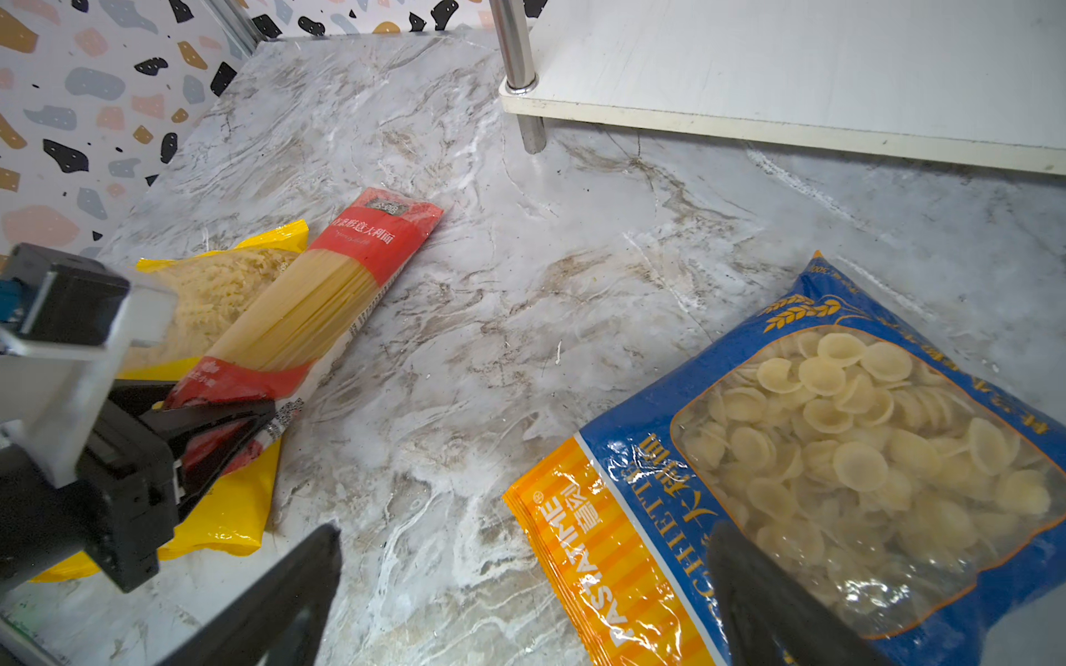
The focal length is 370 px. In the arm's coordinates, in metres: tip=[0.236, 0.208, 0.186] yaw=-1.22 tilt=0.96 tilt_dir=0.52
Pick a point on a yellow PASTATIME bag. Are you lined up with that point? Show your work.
Yellow PASTATIME bag: at (627, 614)
Spot straight below the gripper: (581, 539)
Gap right in the image ≈ 0.023 m
Gap up in the image ≈ -0.035 m
Image right, in the arm's axes = (cos(yaw), sin(yaw)) = (cos(-1.22), sin(-1.22)) = (0.344, -0.939)
Image up, in the arm's axes = (-sin(yaw), cos(yaw)) = (0.939, 0.344)
Move = gap right × image right + gap up × image up = 0.023 × (0.344, -0.939) + (-0.035) × (0.939, 0.344) = (-0.025, -0.034) m
Target = tip + move = (0.236, 0.208) + (-0.025, -0.034) = (0.211, 0.174) m
Length of the move = √((-0.025)² + (-0.034)²) = 0.042 m
Lined up (within 0.02 m)? 0.042 ≥ 0.02, so no
